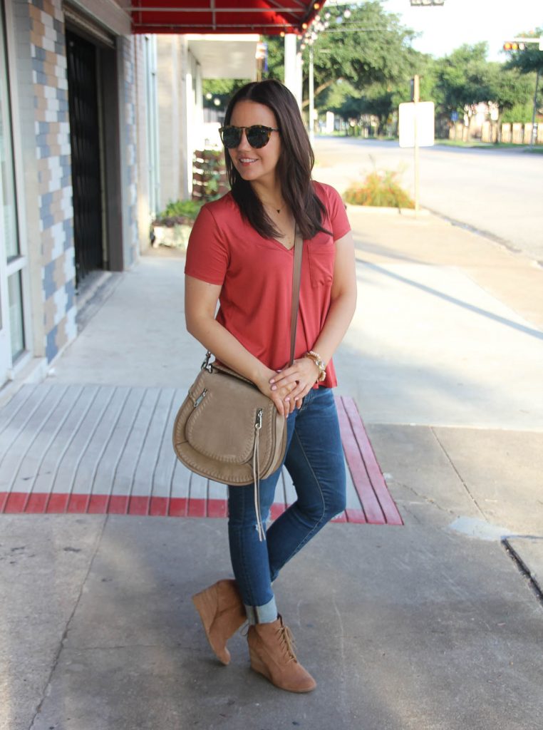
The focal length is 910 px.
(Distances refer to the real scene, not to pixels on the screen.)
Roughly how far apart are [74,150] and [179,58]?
9139 millimetres

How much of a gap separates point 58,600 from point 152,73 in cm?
1121

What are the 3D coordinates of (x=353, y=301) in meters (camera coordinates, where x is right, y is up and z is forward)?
(0.26, 0.20, 2.87)

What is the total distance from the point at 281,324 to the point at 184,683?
116cm

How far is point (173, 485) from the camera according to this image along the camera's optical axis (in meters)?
4.25

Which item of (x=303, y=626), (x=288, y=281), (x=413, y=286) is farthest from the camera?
(x=413, y=286)

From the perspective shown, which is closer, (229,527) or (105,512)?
(229,527)

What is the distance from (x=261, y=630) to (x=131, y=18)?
26.2 ft

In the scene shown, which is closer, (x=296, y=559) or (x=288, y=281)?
(x=288, y=281)

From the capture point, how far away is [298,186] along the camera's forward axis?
271 centimetres

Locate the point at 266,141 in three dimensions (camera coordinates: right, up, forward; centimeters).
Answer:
(-1, 64, 262)

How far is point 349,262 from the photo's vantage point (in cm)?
286

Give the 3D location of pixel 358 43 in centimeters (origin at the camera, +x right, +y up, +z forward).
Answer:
(427, 1570, 4456)

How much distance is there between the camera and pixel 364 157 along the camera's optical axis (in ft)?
148

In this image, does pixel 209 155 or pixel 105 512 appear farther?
pixel 209 155

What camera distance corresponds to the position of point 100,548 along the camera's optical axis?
3689 mm

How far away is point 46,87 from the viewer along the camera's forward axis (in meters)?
5.85

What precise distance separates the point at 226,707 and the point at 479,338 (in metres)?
5.34

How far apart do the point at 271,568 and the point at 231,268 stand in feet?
3.36

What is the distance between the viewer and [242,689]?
2828 millimetres

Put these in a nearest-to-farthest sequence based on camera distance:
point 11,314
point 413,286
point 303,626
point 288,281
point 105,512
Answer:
point 288,281 → point 303,626 → point 105,512 → point 11,314 → point 413,286

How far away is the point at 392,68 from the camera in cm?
4472

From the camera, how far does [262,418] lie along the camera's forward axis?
262cm
